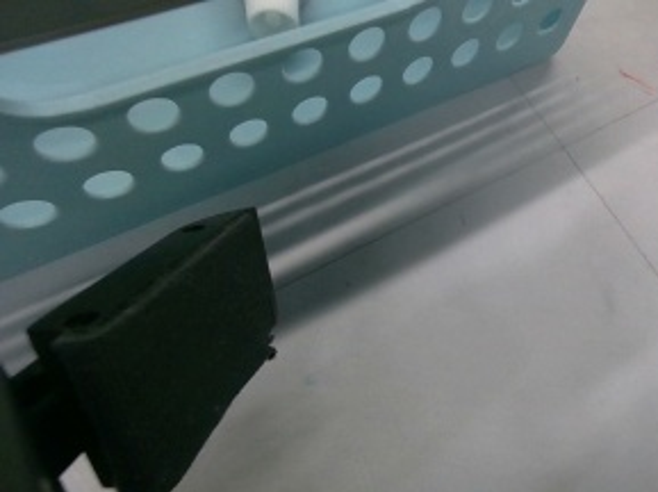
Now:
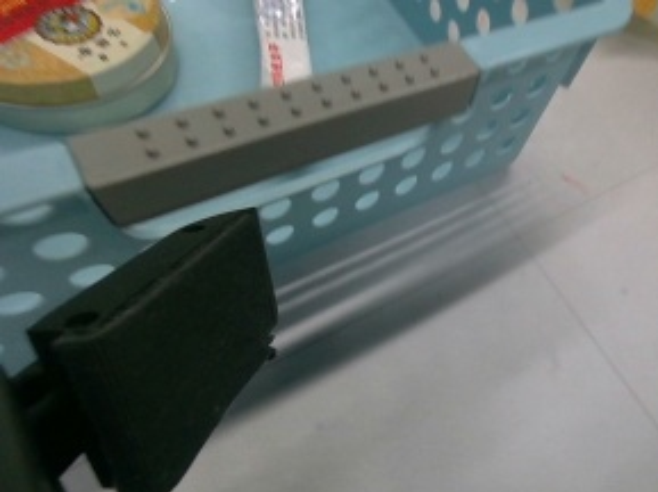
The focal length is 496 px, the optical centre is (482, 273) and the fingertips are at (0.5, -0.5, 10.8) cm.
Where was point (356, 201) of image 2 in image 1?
[350, 89]
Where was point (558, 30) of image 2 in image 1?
out of view
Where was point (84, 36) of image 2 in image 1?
out of view
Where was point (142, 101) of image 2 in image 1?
out of view
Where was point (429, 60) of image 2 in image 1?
out of view
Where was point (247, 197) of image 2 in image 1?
[181, 62]
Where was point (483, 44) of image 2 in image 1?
out of view
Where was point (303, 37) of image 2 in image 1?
out of view
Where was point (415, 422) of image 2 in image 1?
[431, 377]
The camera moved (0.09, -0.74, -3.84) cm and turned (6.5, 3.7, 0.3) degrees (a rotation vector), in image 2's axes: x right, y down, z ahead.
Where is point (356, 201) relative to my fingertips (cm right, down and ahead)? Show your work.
Match in image 1: (350, 89)
Lens distortion: small
Without the rotation = (350, 89) rotated by (-6.5, -3.7, -0.3) degrees = (319, 149)
Shift in y = 149 - 201 = -52 px
Pixels from centre = 149 - 273 = -124 px
Depth = (focal length × move down - pixels from centre × move ahead) / shift = (496 × (-0.74) - (-124) × (-3.84)) / (-52) = (-367.04 - 476.16) / (-52) = -843.2 / (-52) = 16.2 cm
Right of the camera = (x - centre x) × depth / focal length = (356 - 482) × 16.2 / 496 = -4.1 cm
Down from the camera = (y - centre y) × depth / focal length = (201 - 273) × 16.2 / 496 = -2.4 cm
From the fingertips = (right, down, depth) - fingertips = (-4.1, -2.4, 16.2) - (0.5, -0.5, 10.8) = (-4.6, -1.9, 5.4) cm
Between the fingers? no
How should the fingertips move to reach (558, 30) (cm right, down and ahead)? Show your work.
Match in image 1: out of view, so can't triangulate
Depth by eye ≈ 13.1 cm
Right of the camera = (x - centre x) × depth / focal length = (558 - 482) × 13.1 / 496 = 2.0 cm
Down from the camera = (y - centre y) × depth / focal length = (30 - 273) × 13.1 / 496 = -6.4 cm
From the fingertips = (right, down, depth) - fingertips = (2.0, -6.4, 13.1) - (0.5, -0.5, 10.8) = (1.5, -5.9, 2.3) cm
Between the fingers? no
